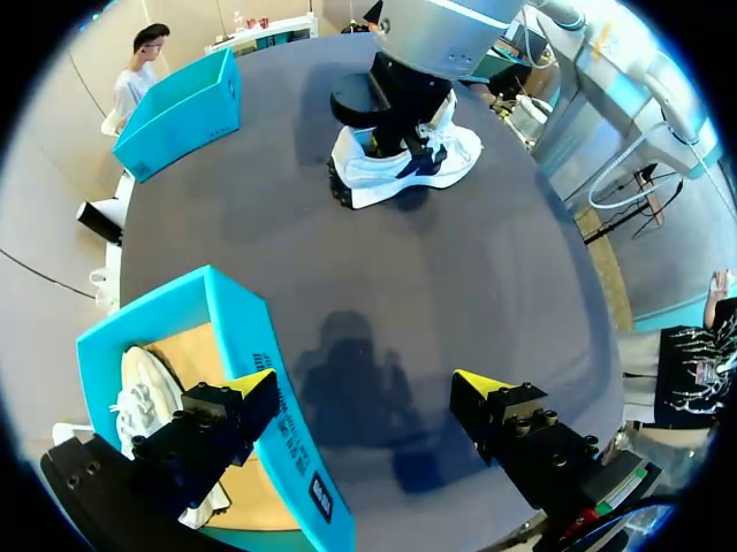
How much further away from here is the surface at (x=359, y=284) than the surface at (x=289, y=462)? (in cm) Answer in JSON.
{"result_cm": 16}
So how far away from us is the surface at (x=522, y=177) in this picture? (in cm) Answer in JSON.
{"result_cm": 41}
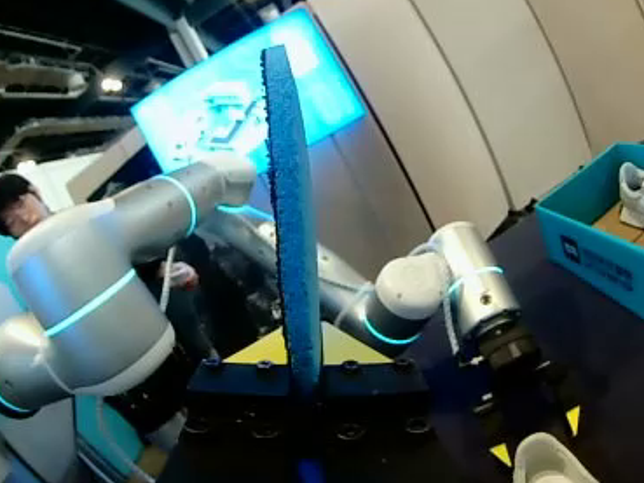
So how far away from us is the surface at (x=501, y=473) in this picture? (in cm) Answer in JSON.
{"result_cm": 39}
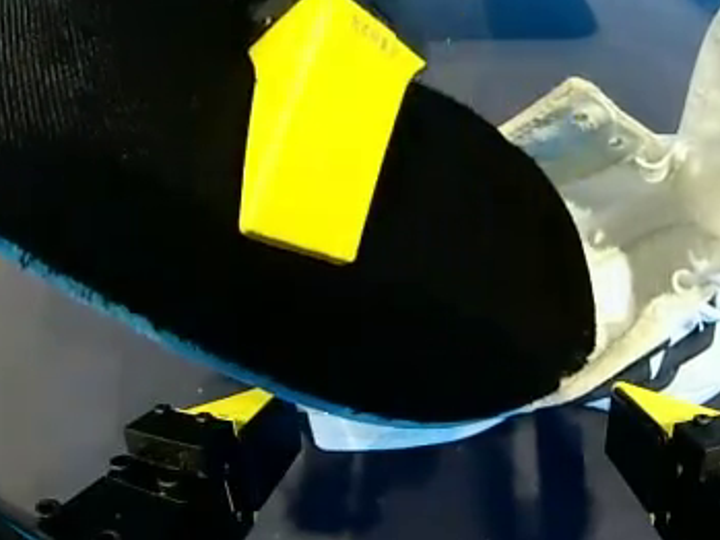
So how far away from us is the surface at (x=273, y=514) in this picture? (in cm) Answer in JSON.
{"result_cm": 18}
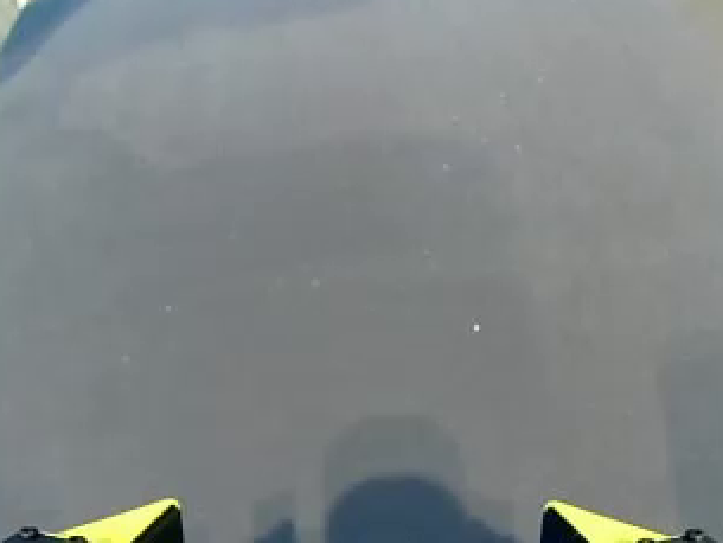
So how far away from us is the surface at (x=714, y=359) in this picture? (in cm) Answer in JSON.
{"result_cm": 23}
